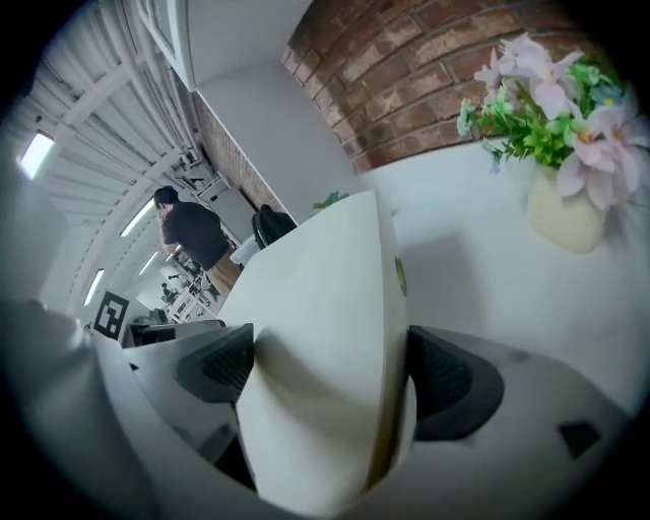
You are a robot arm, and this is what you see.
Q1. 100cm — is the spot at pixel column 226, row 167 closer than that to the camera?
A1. no

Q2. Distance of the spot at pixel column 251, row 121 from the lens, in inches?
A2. ~10.3in

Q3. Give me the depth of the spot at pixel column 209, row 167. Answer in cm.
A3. ~268.0cm

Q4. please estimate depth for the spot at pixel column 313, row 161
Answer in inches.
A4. ~14.0in

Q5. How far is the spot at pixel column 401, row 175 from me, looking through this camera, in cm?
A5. ~31.5cm

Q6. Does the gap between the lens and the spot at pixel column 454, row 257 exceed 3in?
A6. yes

